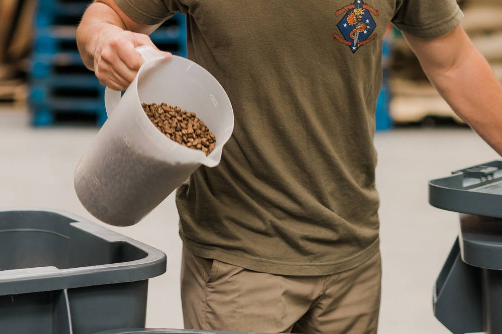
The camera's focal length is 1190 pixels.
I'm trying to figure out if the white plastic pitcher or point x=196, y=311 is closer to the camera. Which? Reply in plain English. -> Measured from the camera, the closer of the white plastic pitcher and point x=196, y=311 is the white plastic pitcher.
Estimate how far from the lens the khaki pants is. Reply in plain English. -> From the lens, the khaki pants is about 7.0 feet away.
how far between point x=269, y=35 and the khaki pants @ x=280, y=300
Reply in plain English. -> The distance separating point x=269, y=35 and the khaki pants @ x=280, y=300 is roughly 1.6 feet.
